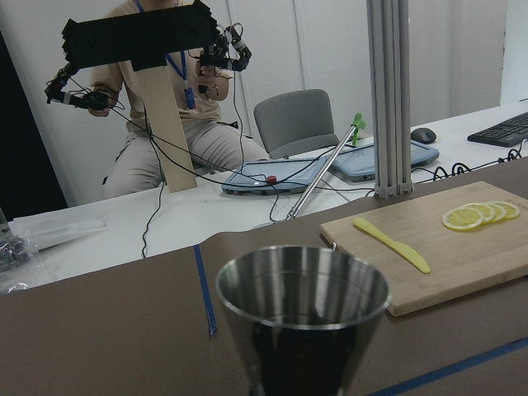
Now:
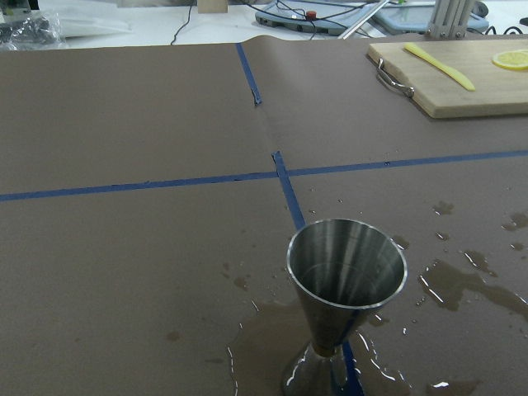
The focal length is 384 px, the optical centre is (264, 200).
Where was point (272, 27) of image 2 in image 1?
[239, 195]
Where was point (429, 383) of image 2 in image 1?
out of view
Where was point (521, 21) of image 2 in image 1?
[469, 138]
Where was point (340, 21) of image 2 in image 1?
[299, 179]
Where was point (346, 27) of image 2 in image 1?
[306, 185]
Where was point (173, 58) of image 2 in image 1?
[133, 279]
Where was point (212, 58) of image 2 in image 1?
[169, 273]
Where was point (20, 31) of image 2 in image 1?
out of view
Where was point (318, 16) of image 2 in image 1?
[278, 178]
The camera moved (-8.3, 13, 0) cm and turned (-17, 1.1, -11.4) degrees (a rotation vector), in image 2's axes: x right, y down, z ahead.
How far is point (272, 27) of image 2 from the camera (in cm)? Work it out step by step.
Same point in image 1: (239, 195)
Lens distortion: small
Corrected for the turn = (239, 195) rotated by (17, -1.1, 11.4) degrees = (243, 72)
Parallax in y = 72 - 27 = 45 px
Pixels from centre = 72 - 200 = -128 px
Depth = (focal length * move down - pixels from centre * move ahead) / parallax = (384 * 13 - (-128) * 0) / 45 = (4992 - 0) / 45 = 4992 / 45 = 110.9 cm
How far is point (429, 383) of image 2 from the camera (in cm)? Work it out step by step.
Same point in image 1: out of view, so can't triangulate
Depth ≈ 23.2 cm
